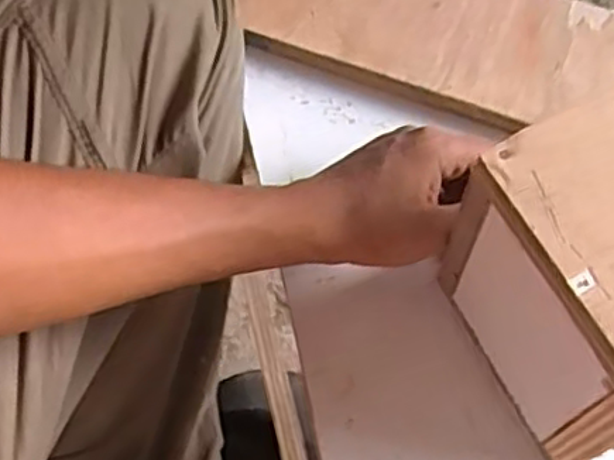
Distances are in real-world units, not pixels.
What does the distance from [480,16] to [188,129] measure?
0.225 meters

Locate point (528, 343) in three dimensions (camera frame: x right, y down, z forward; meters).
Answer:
(0.118, 0.060, 0.438)

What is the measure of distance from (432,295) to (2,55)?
0.844ft

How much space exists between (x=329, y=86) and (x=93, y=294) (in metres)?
0.233

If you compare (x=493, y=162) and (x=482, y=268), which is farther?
(x=482, y=268)

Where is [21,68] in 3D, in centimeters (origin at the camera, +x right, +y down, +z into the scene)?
(-12.9, -7.3, 37.8)

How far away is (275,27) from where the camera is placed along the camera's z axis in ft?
1.749

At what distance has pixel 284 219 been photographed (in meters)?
0.404

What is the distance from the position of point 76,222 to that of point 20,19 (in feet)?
0.349

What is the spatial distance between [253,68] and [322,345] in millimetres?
188

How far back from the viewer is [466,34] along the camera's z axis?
0.519m

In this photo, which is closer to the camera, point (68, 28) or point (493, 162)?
point (493, 162)

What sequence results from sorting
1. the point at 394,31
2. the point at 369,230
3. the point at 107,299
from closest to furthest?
the point at 107,299
the point at 369,230
the point at 394,31

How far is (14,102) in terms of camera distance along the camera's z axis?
38.0 cm

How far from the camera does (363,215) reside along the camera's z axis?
419 mm

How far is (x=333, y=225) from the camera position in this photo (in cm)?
41.6

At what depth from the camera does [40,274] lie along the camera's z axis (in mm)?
331

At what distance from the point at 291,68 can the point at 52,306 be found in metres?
0.249

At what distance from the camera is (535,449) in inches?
17.04

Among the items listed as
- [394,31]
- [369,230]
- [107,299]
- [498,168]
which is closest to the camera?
[498,168]

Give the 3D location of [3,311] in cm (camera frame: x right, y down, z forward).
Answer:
(-11.8, 3.1, 33.1)

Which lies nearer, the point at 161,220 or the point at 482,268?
the point at 161,220

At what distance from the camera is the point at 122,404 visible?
0.505 meters
